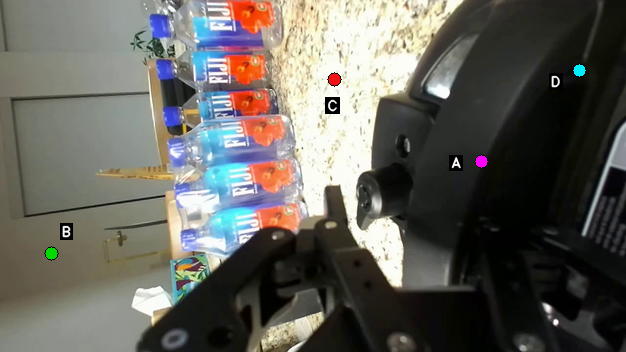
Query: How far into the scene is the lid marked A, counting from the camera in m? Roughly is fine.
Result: 0.12
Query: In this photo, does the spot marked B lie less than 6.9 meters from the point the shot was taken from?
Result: Yes
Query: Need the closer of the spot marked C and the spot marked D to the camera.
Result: spot marked D
